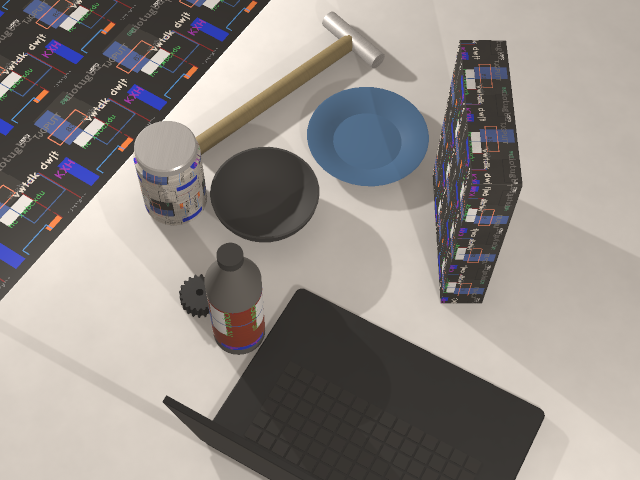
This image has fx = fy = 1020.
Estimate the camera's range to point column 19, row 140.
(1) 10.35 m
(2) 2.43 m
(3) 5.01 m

(2)

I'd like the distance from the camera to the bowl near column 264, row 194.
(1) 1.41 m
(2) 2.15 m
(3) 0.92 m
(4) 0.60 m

(1)

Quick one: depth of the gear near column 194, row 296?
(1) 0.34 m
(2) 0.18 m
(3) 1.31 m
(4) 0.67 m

(3)

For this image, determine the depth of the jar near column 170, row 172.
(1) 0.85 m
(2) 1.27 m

(2)

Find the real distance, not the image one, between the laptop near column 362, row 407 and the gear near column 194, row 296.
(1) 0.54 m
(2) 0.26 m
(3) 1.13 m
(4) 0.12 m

(2)

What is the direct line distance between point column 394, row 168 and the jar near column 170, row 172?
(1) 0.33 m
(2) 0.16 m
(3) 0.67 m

(1)

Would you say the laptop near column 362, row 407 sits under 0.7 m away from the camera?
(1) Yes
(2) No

(2)

